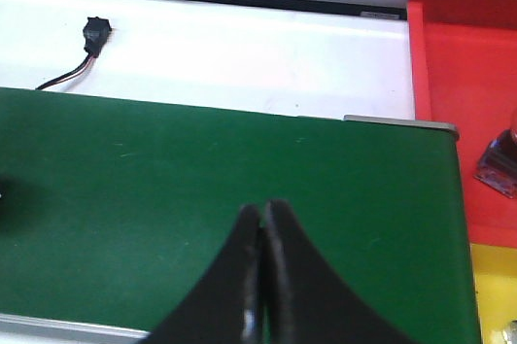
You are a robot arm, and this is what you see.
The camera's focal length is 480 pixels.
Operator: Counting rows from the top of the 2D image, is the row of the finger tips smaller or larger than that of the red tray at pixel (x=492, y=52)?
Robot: larger
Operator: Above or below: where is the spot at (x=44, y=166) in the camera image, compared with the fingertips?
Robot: above
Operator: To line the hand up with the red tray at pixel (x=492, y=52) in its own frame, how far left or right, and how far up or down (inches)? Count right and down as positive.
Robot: 8.5, 1.5
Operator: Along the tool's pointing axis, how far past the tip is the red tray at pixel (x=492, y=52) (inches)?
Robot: 14.0
